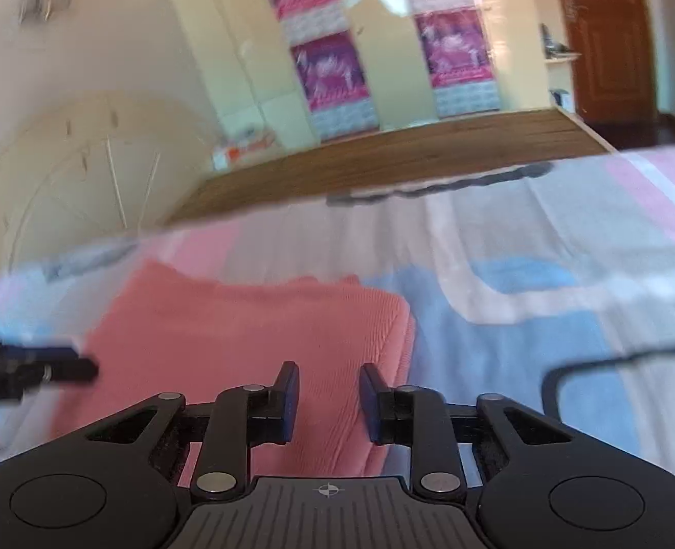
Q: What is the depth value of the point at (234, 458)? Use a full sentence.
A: The point at (234, 458) sits 2.5 inches from the camera.
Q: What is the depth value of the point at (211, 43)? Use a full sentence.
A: The point at (211, 43) sits 80.9 inches from the camera.
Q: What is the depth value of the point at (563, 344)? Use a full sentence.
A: The point at (563, 344) sits 7.7 inches from the camera.
